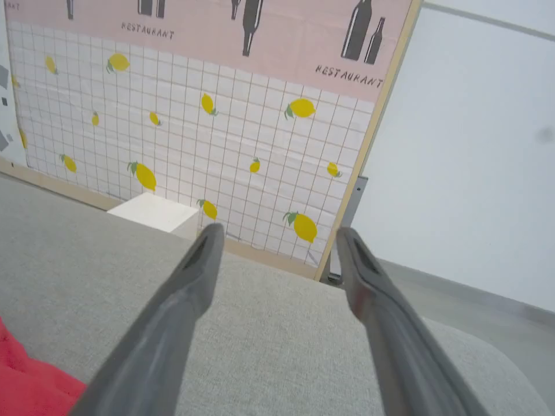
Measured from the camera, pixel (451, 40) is 81.3 cm away.
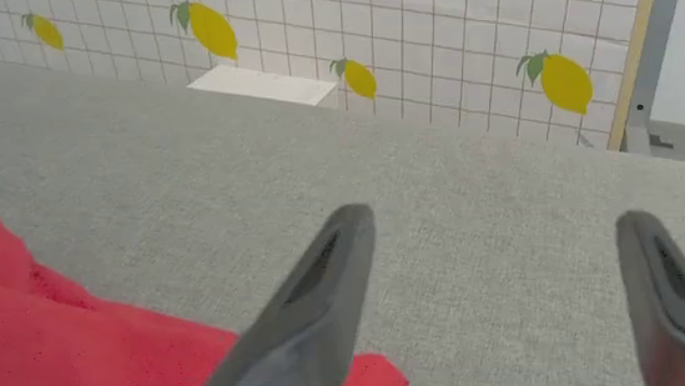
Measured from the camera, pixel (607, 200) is 37.3 cm away.
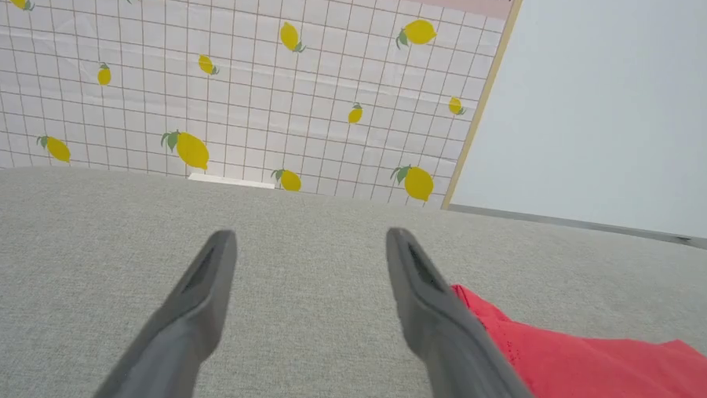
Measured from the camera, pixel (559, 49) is 113.6 cm away.
